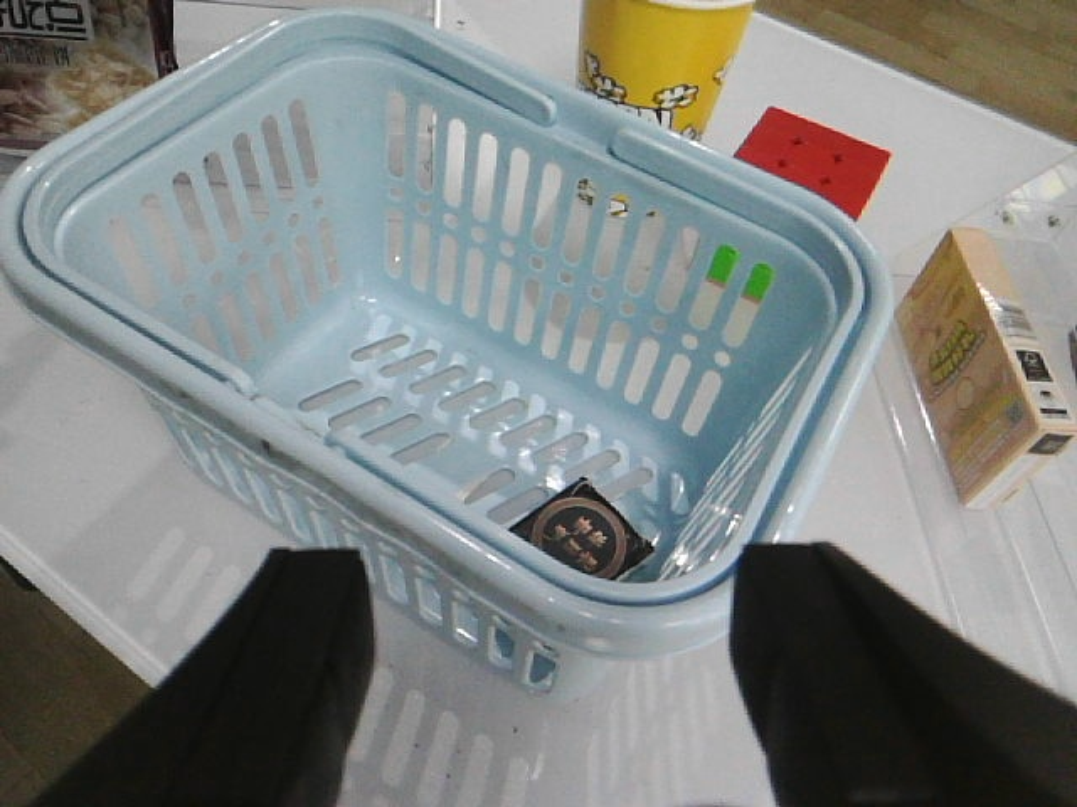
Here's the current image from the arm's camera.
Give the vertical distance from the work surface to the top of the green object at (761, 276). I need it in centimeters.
It reaches 14.8 cm.
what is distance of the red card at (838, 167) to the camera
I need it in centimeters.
The camera is 53.7 cm from the red card at (838, 167).
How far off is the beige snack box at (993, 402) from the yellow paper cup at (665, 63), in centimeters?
The distance is about 27.3 cm.
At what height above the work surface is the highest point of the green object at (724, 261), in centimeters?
Its top is 14.5 cm up.
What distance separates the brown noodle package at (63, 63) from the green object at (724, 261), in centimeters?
Best guess: 44.6 cm.
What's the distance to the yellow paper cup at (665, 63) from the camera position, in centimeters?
Looks like 50.5 cm.
